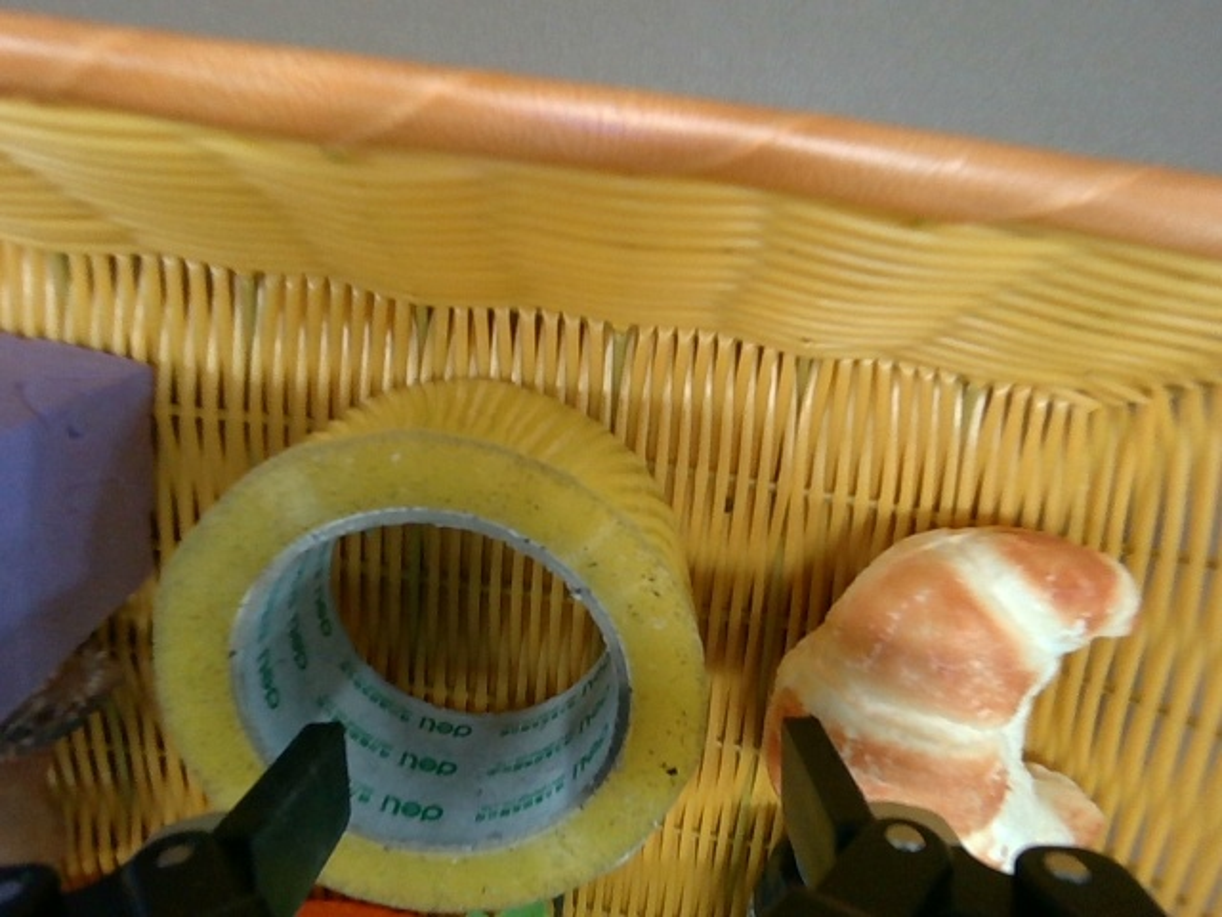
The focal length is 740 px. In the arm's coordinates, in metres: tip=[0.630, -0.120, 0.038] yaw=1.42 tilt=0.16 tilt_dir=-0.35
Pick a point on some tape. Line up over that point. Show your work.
Tape: pixel (499, 810)
Where the gripper would land: (577, 649)
Error right in the picture ≈ -0.017 m
Error up in the picture ≈ -0.024 m
Picture right, in the arm's axes = (cos(yaw), sin(yaw)) = (cos(1.42), sin(1.42)) = (0.150, 0.989)
Picture up, in the arm's axes = (-sin(yaw), cos(yaw)) = (-0.989, 0.150)
Move = error right × picture right + error up × picture up = -0.017 × (0.150, 0.989) + (-0.024) × (-0.989, 0.150) = (0.021, -0.020) m
Target = tip + move = (0.630, -0.120) + (0.021, -0.020) = (0.651, -0.140) m
Length of the move = √(0.021² + (-0.020)²) = 0.029 m
Lined up to begin with (within 0.02 m)? 0.029 ≥ 0.02, so no
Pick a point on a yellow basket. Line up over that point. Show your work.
Yellow basket: pixel (860, 335)
Where the gripper would land: (577, 649)
Error right in the picture ≈ 0.063 m
Error up in the picture ≈ 0.084 m
Picture right, in the arm's axes = (cos(yaw), sin(yaw)) = (cos(1.42), sin(1.42)) = (0.150, 0.989)
Picture up, in the arm's axes = (-sin(yaw), cos(yaw)) = (-0.989, 0.150)
Move = error right × picture right + error up × picture up = 0.063 × (0.150, 0.989) + 0.084 × (-0.989, 0.150) = (-0.074, 0.075) m
Target = tip + move = (0.630, -0.120) + (-0.074, 0.075) = (0.556, -0.045) m
Length of the move = √((-0.074)² + 0.075²) = 0.105 m
Lined up to begin with (within 0.02 m)? 0.105 ≥ 0.02, so no
